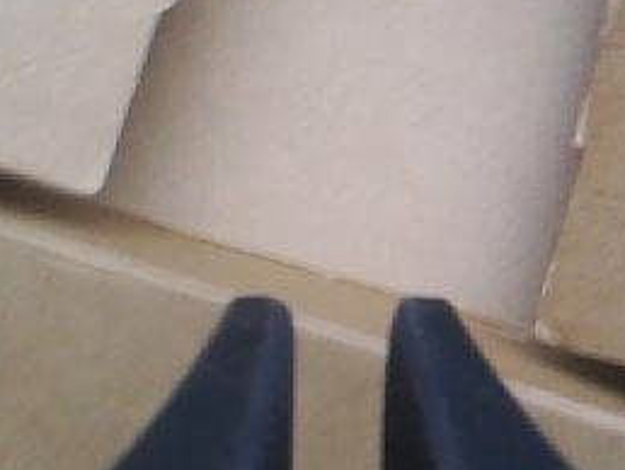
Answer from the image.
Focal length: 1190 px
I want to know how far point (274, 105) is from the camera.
About 388mm from the camera.
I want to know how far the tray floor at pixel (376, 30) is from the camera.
About 393mm from the camera.
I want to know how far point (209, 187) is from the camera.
About 386mm from the camera.
